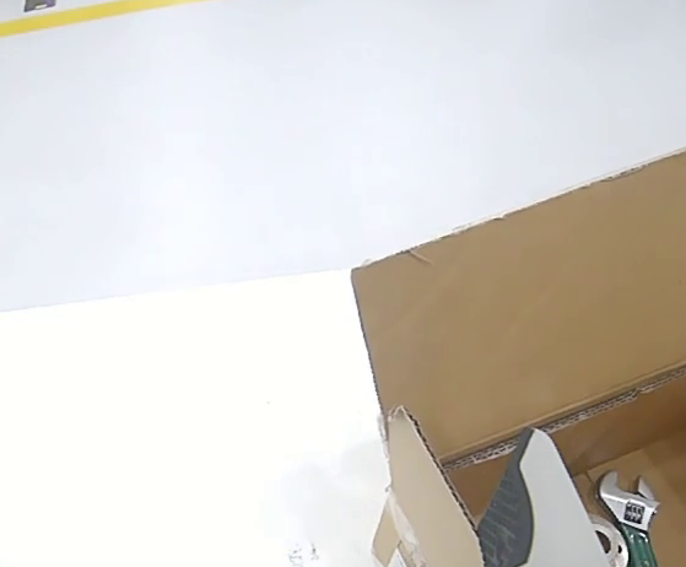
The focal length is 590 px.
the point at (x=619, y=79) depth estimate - 1900 millimetres.
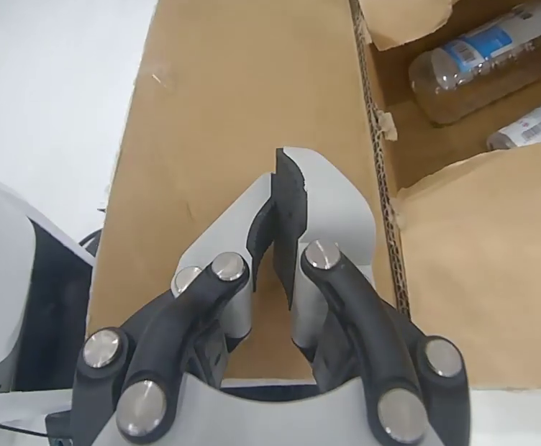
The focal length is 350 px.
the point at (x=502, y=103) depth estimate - 286 millimetres.
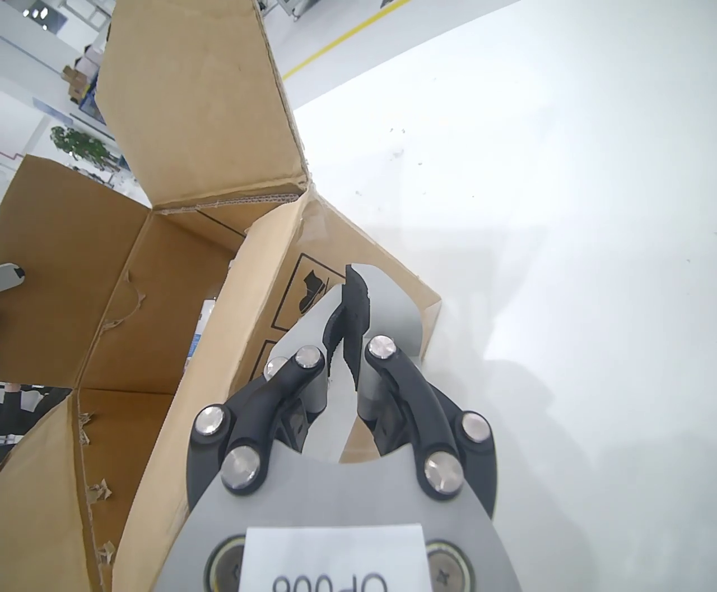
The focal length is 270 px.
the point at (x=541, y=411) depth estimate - 158 millimetres.
